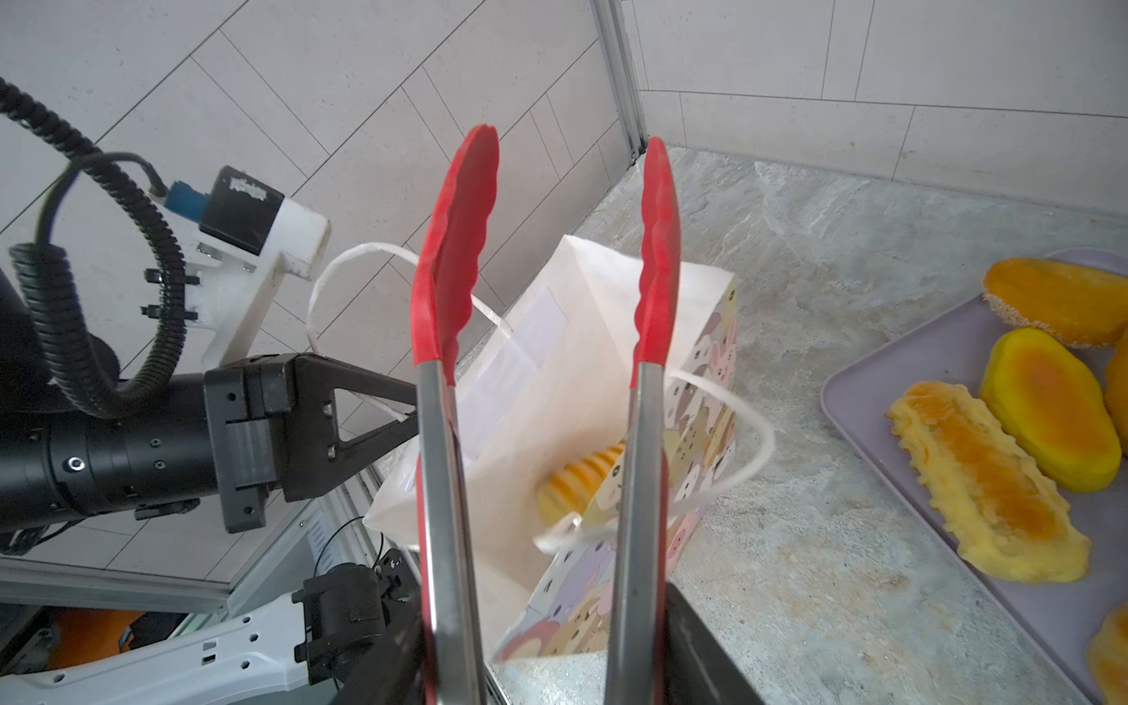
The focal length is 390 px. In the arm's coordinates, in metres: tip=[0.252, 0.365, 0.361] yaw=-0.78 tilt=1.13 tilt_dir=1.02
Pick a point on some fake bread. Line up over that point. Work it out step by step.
Fake bread: pixel (1004, 510)
Spot straight below the gripper: (705, 656)
Gap right in the image ≈ 0.225 m
Gap up in the image ≈ 0.076 m
Image right, in the arm's axes = (cos(yaw), sin(yaw)) = (cos(-0.78), sin(-0.78)) = (0.711, -0.703)
Image up, in the arm's axes = (-sin(yaw), cos(yaw)) = (0.703, 0.711)
Move = gap right * image right + gap up * image up = 0.225 * (0.711, -0.703) + 0.076 * (0.703, 0.711) = (0.213, -0.104) m
New position = tip + move = (0.252, 0.365) + (0.213, -0.104) = (0.465, 0.261) m
Distance to move = sqrt(0.213^2 + (-0.104)^2) = 0.237 m
Lined up to begin with (within 0.02 m)? 0.237 >= 0.02, so no
